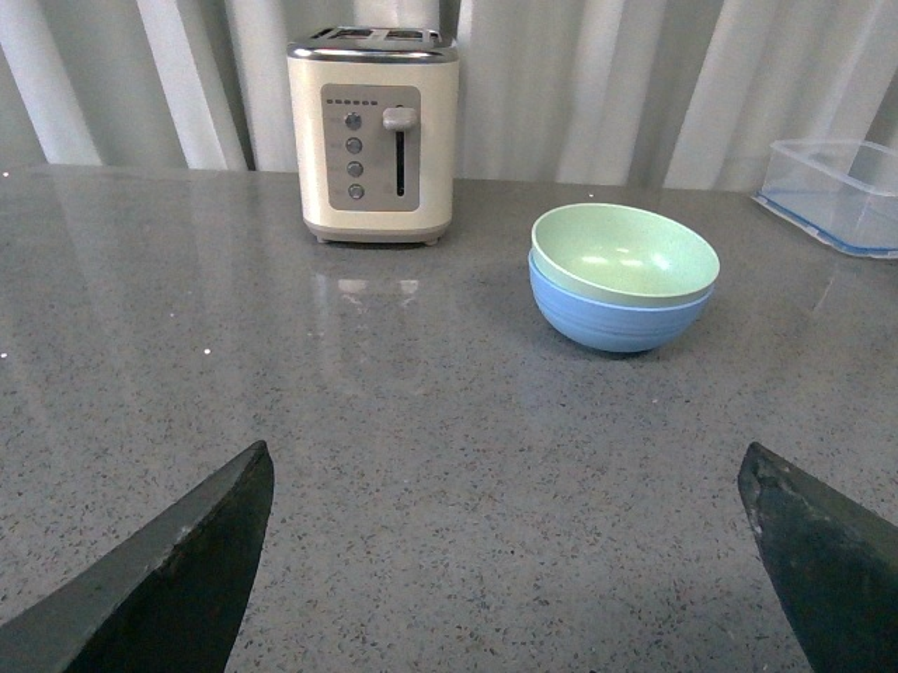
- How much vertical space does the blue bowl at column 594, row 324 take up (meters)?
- It stands 0.053 m high.
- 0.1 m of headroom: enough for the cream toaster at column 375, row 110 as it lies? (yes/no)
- no
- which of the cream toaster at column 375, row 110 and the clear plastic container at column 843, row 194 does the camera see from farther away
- The clear plastic container is deeper.
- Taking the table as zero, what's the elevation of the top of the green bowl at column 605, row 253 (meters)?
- It reaches 0.076 m.
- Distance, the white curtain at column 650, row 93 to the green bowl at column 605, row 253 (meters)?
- About 0.385 m, straight-line.
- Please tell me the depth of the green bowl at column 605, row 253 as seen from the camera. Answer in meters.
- 0.468 m from the camera.
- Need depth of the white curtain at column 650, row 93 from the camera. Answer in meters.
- Close to 0.727 m.
